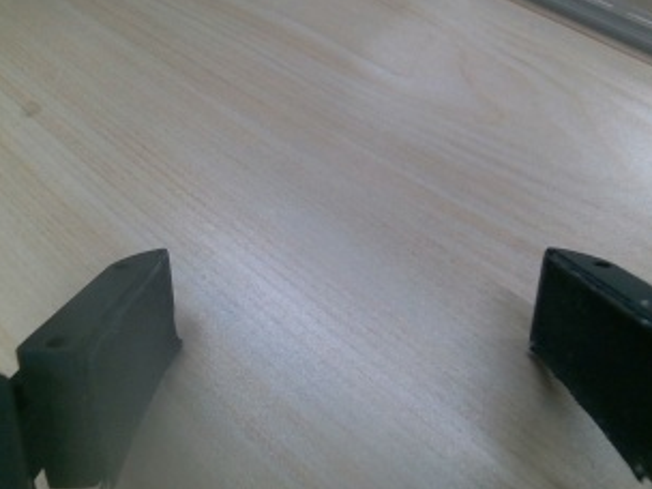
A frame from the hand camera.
the surface at (239, 174) distance to camera: 0.12 meters
distance camera to the surface at (294, 20): 0.16 meters
camera-to-surface at (404, 119) distance: 0.14 meters
straight-line distance the surface at (149, 260) to the surface at (453, 299): 0.07 meters
the surface at (149, 260) depth (from camera): 0.08 meters
the surface at (453, 299) vs the surface at (554, 116) nearer camera: The surface at (453, 299)
true distance the surface at (391, 337) to the surface at (554, 116): 0.08 meters
the surface at (404, 119) distance from the surface at (239, 174): 0.05 meters
